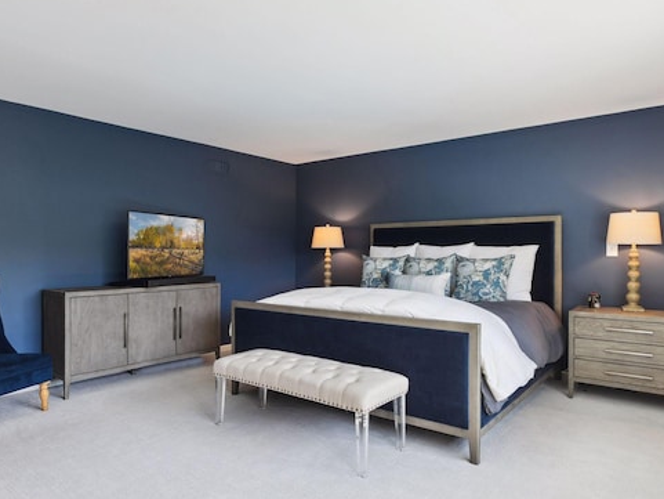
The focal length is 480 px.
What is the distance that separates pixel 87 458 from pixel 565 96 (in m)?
3.99

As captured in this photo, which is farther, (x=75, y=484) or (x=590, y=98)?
(x=590, y=98)

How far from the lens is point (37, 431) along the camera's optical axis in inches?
118

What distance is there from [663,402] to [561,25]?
2.84 meters

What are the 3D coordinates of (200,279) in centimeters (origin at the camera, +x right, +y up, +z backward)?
(-130, -30, -476)

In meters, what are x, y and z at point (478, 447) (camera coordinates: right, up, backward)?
(0.78, -1.05, -2.56)

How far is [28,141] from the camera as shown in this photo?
3.93m

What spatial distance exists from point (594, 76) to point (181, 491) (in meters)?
3.51

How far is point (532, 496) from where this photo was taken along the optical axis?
222 cm

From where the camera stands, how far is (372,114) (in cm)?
412

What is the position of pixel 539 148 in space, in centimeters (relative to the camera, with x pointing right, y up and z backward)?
(192, 93, -450)

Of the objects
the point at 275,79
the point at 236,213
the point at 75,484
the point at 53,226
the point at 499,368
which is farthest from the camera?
the point at 236,213

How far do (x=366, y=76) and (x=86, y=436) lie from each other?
290cm

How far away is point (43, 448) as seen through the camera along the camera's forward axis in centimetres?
273

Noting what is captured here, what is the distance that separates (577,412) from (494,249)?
5.18ft

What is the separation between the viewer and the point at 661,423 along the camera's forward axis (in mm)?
3180

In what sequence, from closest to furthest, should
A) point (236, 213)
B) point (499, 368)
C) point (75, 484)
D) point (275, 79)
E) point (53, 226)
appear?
1. point (75, 484)
2. point (499, 368)
3. point (275, 79)
4. point (53, 226)
5. point (236, 213)

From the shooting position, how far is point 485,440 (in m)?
2.88

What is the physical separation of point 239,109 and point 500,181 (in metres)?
2.56

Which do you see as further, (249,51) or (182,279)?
(182,279)

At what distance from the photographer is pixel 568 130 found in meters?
4.34

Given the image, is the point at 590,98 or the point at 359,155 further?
the point at 359,155

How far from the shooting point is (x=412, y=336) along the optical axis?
9.24ft
